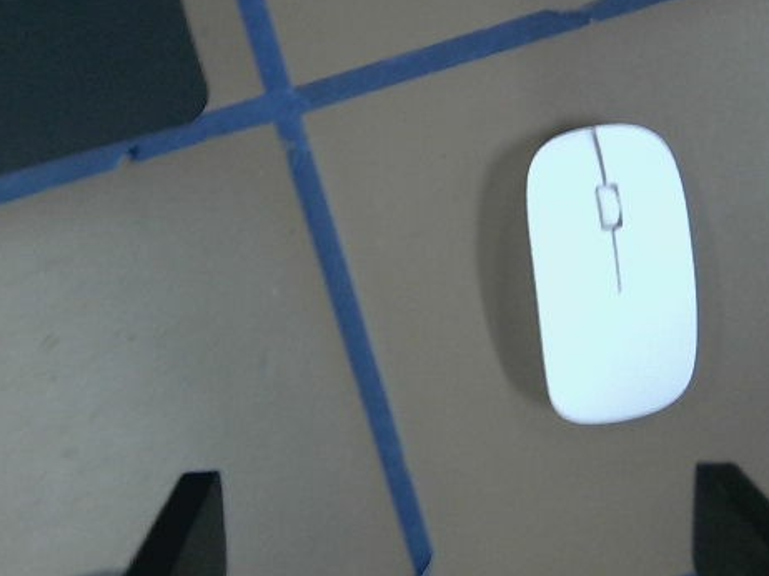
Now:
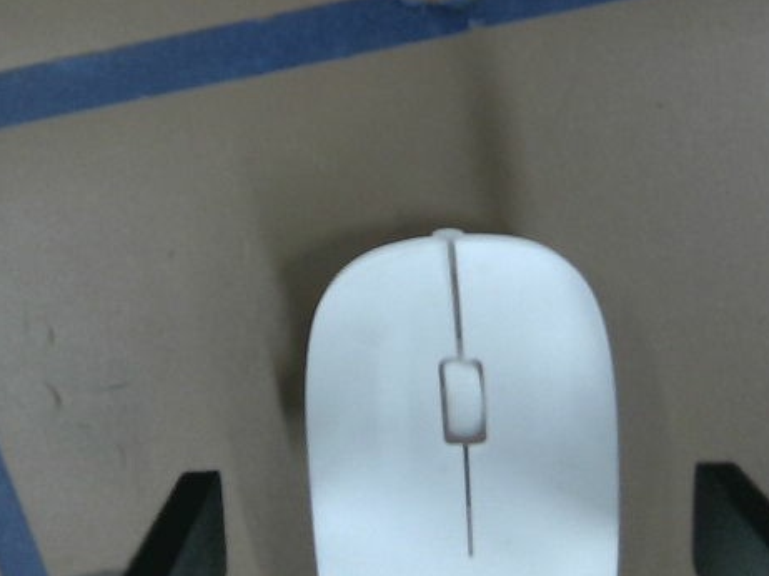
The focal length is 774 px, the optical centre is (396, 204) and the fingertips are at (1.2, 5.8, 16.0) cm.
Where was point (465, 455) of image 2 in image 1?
[612, 235]
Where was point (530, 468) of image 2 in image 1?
[646, 240]
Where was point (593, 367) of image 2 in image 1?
[673, 185]
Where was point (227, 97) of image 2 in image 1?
[471, 69]
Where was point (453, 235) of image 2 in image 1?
[592, 126]
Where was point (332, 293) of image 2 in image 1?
[534, 160]
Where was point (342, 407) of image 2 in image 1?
[545, 215]
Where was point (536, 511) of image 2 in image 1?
[652, 264]
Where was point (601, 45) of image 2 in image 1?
[655, 26]
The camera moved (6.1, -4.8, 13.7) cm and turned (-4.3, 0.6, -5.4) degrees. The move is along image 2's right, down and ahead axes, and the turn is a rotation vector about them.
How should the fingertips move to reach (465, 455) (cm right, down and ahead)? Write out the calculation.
Match in image 1: (612, 235)
Lens distortion: small
Without the rotation = (612, 235) rotated by (4.3, -0.6, 5.4) degrees = (602, 197)
Parallax in y = 197 - 455 = -258 px
Pixels from centre = 197 - 204 = -7 px
Depth = (focal length * move down - pixels from centre * move ahead) / parallax = (774 * (-4.8) - (-7) * 13.7) / (-258) = (-3715.2 - (-95.9)) / (-258) = -3619.3 / (-258) = 14.0 cm
Right of the camera = (x - centre x) * depth / focal length = (465 - 396) * 14.0 / 774 = 1.2 cm
Down from the camera = (y - centre y) * depth / focal length = (455 - 204) * 14.0 / 774 = 4.5 cm
Offset = (right, down, depth) - fingertips = (1.2, 4.5, 14.0) - (1.2, 5.8, 16.0) = (0.0, -1.3, -2.0) cm
Between the fingers? maybe
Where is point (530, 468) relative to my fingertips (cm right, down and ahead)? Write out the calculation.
Match in image 1: (646, 240)
Lens distortion: small
Without the rotation = (646, 240) rotated by (4.3, -0.6, 5.4) degrees = (635, 205)
Parallax in y = 205 - 468 = -263 px
Pixels from centre = 205 - 204 = 1 px
Depth = (focal length * move down - pixels from centre * move ahead) / parallax = (774 * (-4.8) - 1 * 13.7) / (-263) = (-3715.2 - 13.7) / (-263) = -3728.9 / (-263) = 14.2 cm
Right of the camera = (x - centre x) * depth / focal length = (530 - 396) * 14.2 / 774 = 2.5 cm
Down from the camera = (y - centre y) * depth / focal length = (468 - 204) * 14.2 / 774 = 4.8 cm
Offset = (right, down, depth) - fingertips = (2.5, 4.8, 14.2) - (1.2, 5.8, 16.0) = (1.3, -1.0, -1.8) cm
Between the fingers? maybe
